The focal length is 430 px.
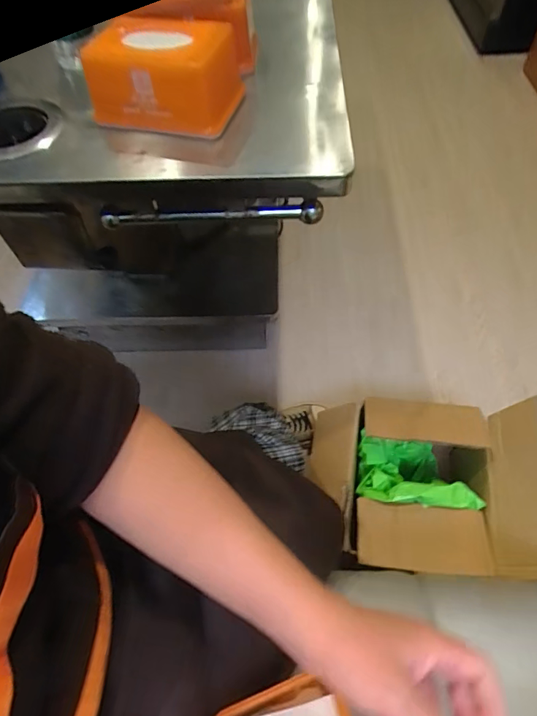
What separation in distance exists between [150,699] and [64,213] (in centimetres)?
53.0

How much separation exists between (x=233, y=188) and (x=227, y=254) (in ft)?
1.824

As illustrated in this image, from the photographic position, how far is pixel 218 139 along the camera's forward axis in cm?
48.9

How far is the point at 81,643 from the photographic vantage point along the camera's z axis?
0.320 metres

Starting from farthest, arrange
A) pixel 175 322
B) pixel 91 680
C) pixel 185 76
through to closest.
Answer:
pixel 175 322
pixel 185 76
pixel 91 680

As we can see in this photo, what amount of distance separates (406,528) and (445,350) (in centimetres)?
61.8

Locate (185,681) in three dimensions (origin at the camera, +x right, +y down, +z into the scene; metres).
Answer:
(-0.069, 0.271, 0.360)

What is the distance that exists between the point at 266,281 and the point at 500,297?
0.685 m

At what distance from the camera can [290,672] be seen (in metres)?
0.379

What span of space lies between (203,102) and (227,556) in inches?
18.28

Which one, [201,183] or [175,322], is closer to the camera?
[201,183]

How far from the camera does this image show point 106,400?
0.307 m

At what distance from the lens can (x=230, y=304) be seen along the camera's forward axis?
98.8cm

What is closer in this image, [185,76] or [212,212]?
[185,76]

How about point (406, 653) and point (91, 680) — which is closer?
point (406, 653)

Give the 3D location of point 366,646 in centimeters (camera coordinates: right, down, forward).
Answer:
(6.0, 17.7, 26.5)

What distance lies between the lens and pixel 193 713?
1.190 feet

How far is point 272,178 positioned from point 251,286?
559mm

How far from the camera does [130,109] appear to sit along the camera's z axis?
1.543 ft

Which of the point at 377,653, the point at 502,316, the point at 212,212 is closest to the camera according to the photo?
the point at 377,653

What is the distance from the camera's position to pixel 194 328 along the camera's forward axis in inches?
41.04

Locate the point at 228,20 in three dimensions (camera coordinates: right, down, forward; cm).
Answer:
(-4.4, -37.1, 47.3)

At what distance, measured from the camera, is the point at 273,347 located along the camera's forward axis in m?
1.139
